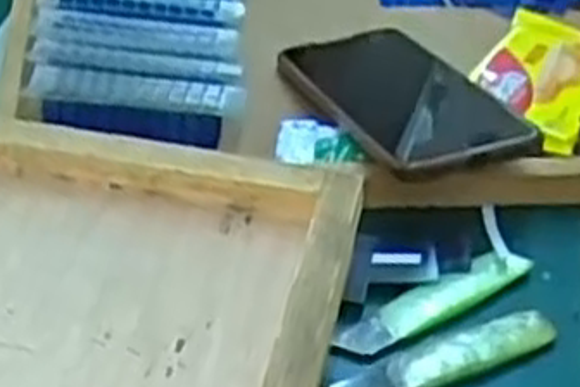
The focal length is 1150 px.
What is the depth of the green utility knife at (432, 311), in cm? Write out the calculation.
Edge pixels: (340, 351), (523, 257)
True size across the view ≈ 9.1 cm
Size in the image = √((523 - 340)² + (351 - 257)²) = 206 px
Depth = focal length · true size / size in the image = 1150 · 9.1 / 206 = 50.8 cm
